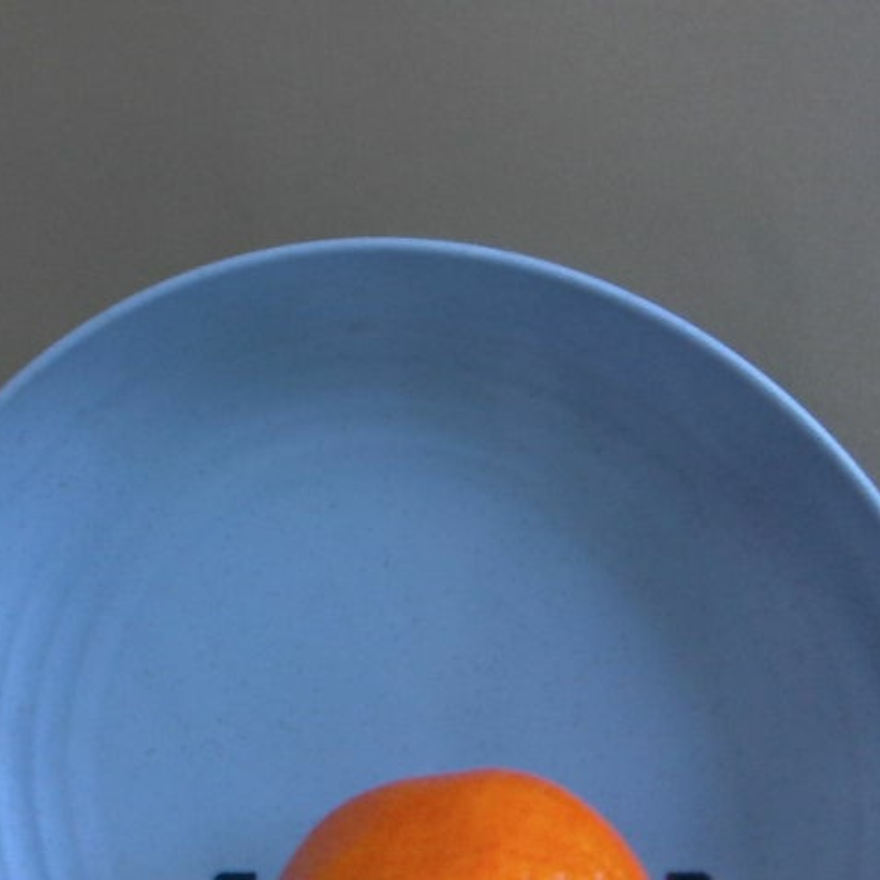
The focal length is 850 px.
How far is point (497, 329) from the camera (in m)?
0.17
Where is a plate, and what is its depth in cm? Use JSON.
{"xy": [347, 550], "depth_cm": 18.9}
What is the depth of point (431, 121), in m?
0.19
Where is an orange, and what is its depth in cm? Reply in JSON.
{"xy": [466, 829], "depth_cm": 15.4}
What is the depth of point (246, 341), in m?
0.18
